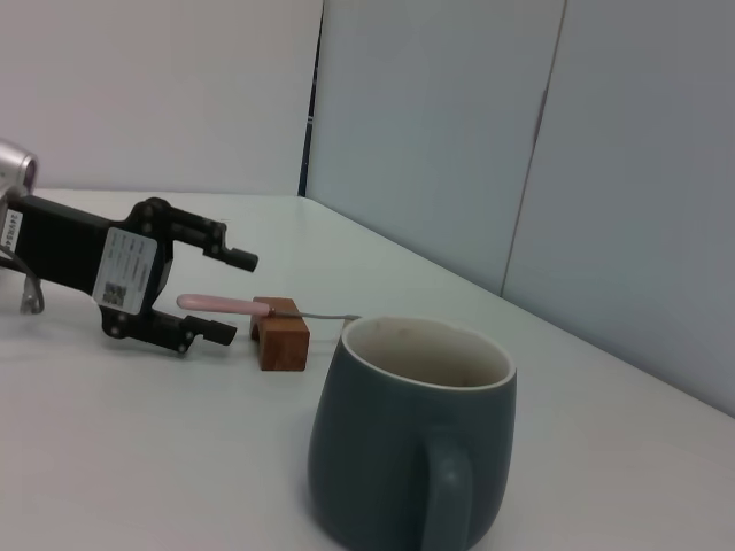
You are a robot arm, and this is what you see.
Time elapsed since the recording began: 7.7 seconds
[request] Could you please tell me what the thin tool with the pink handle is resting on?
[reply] A brown wooden block
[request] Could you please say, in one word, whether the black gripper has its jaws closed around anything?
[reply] No
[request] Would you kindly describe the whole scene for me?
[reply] A dark teal mug stands in the foreground on a white surface, with pale panels behind it. Further back, a thin tool with a pink handle lies across a small brown wooden block. A black robot gripper with open jaws reaches in from the left.
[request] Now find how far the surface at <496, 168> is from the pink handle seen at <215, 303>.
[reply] 13.7in
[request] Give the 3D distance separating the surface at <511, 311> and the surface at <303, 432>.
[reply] 12.5in
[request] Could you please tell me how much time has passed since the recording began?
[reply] 7.7 seconds
